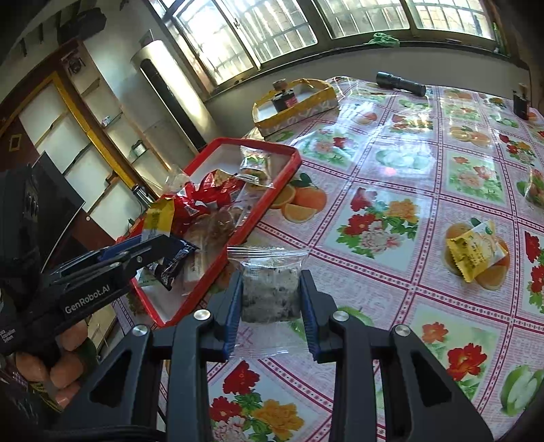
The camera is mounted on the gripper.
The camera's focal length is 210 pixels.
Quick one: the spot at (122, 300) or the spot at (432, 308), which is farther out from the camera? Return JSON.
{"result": "spot at (122, 300)"}
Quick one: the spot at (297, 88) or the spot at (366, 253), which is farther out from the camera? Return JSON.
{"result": "spot at (297, 88)"}
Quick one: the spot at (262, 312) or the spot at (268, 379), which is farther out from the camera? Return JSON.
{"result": "spot at (268, 379)"}
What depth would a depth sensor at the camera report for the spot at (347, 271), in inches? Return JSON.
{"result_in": 7.6}
